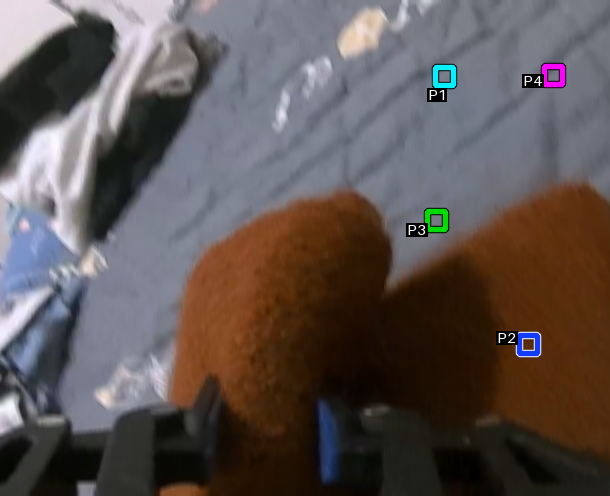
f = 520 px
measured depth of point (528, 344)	157 mm
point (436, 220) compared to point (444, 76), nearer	point (436, 220)
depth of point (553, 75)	249 mm
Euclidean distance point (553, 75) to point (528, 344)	168 mm
